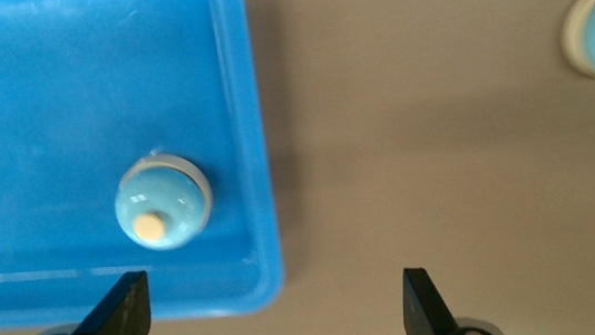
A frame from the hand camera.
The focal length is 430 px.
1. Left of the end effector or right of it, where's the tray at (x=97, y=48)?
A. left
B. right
A.
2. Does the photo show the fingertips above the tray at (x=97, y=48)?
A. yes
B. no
B.
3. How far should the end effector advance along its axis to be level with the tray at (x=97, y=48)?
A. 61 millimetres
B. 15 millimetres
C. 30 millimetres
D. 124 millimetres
D.
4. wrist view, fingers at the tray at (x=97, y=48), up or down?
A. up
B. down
A.
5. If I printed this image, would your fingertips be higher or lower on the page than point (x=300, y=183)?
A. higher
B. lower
B.
